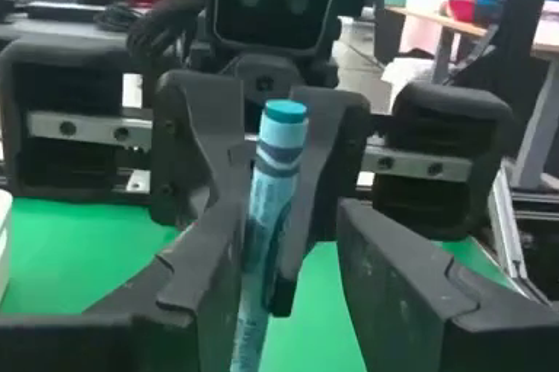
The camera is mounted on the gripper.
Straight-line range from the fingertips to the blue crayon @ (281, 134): 1.1 in.
